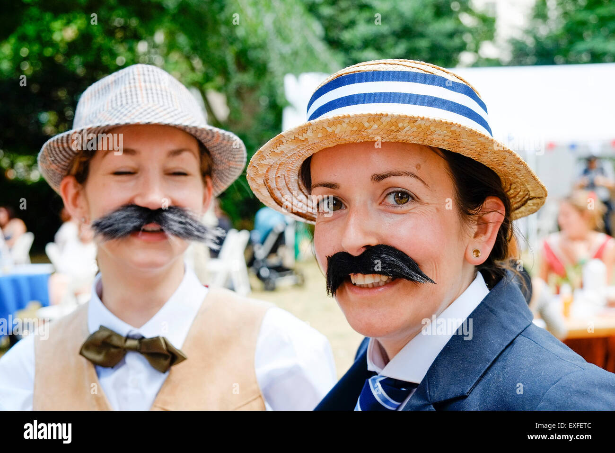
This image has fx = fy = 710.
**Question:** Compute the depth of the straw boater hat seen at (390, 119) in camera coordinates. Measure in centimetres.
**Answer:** approximately 61.1 centimetres

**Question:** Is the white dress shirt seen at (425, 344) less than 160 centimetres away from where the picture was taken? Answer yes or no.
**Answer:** yes

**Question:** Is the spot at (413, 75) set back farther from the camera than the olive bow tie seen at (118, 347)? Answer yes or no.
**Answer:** no

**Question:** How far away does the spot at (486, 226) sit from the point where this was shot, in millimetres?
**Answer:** approximately 677 millimetres

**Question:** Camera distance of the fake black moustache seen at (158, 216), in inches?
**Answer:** approximately 29.8 inches

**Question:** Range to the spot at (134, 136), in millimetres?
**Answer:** approximately 773 millimetres

